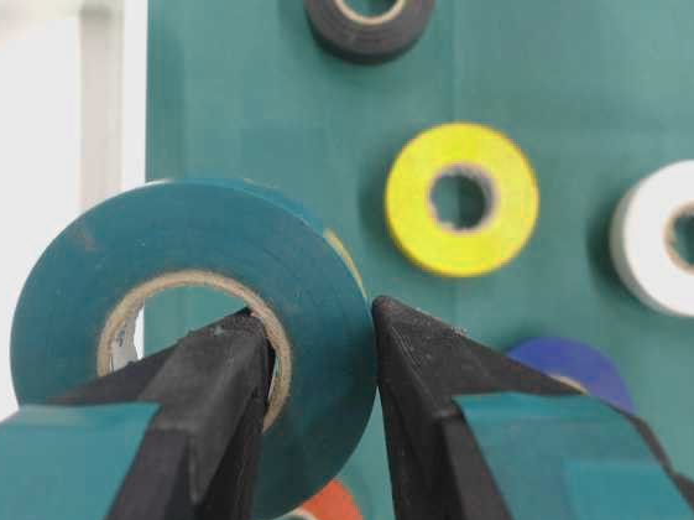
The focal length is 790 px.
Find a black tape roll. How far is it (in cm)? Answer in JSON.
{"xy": [356, 37], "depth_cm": 39.3}
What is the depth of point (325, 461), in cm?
15.9
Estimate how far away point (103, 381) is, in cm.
11.1
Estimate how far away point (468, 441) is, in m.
0.09
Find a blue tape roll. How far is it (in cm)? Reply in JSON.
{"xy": [236, 232], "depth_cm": 14.3}
